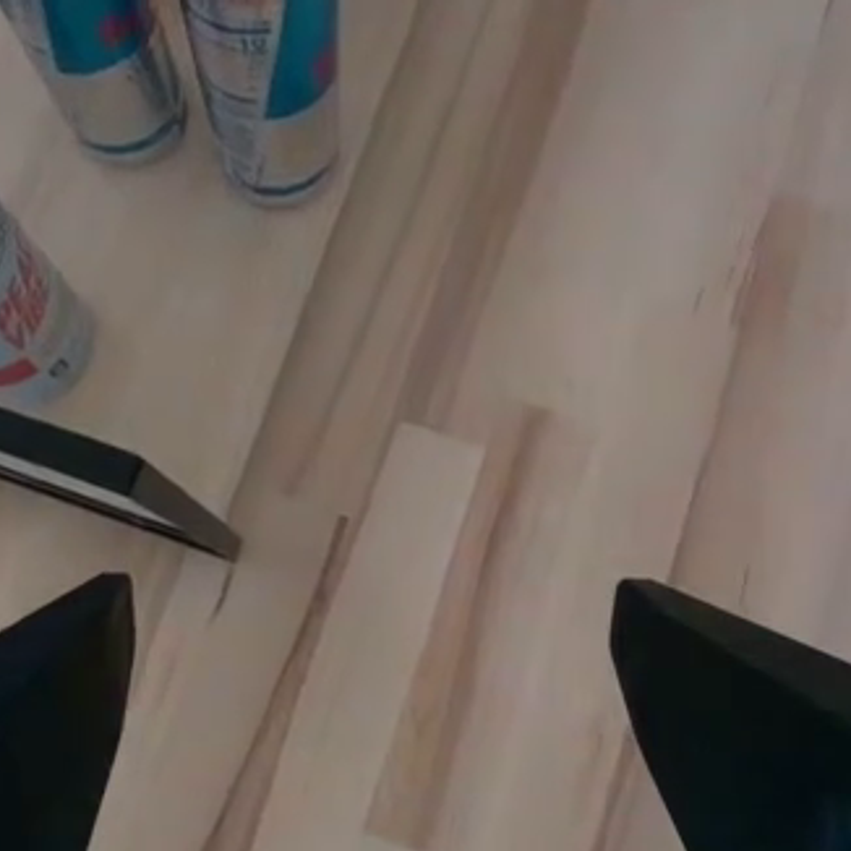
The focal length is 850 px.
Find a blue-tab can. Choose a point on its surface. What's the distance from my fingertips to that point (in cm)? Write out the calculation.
Where the fingertips would meet: pixel (397, 625), depth ~ 11.0 cm
Blue-tab can: pixel (288, 69), depth ~ 27.7 cm
Forward = object depth - fingertip depth = 27.7 - 11.0 = 16.7 cm
Right of the fingertips ~ -2.0 cm
Down from the fingertips ~ -15.4 cm
Distance = sqrt(forward**2 + right**2 + down**2) = sqrt(16.7**2 + (-2.0)**2 + (-15.4)**2) = 22.8 cm
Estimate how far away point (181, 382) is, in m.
0.353
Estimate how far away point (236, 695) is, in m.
0.371
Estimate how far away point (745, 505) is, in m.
0.375
